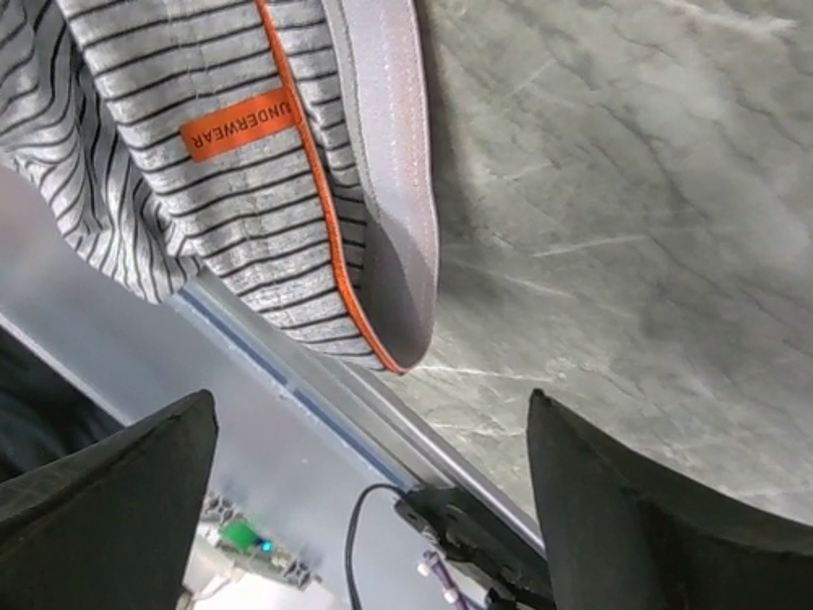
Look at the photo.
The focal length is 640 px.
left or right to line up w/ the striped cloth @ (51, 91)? left
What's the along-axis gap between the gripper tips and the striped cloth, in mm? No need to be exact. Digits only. 88
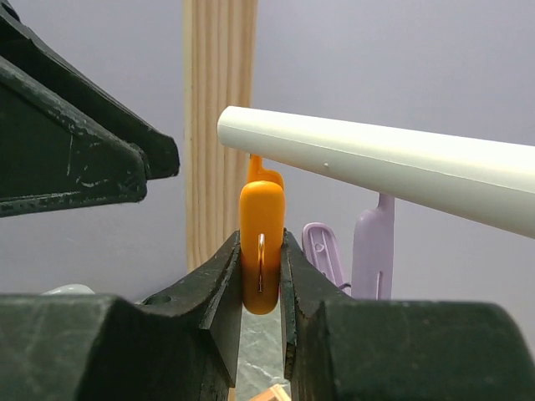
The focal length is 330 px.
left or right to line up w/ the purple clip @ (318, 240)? right
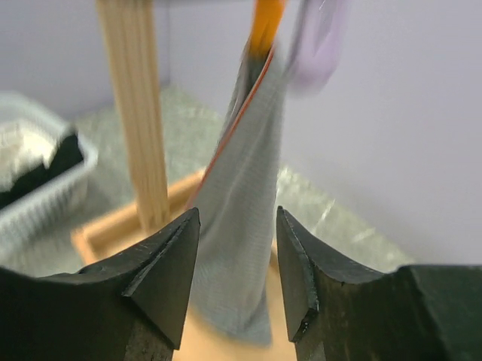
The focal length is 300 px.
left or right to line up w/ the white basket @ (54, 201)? left
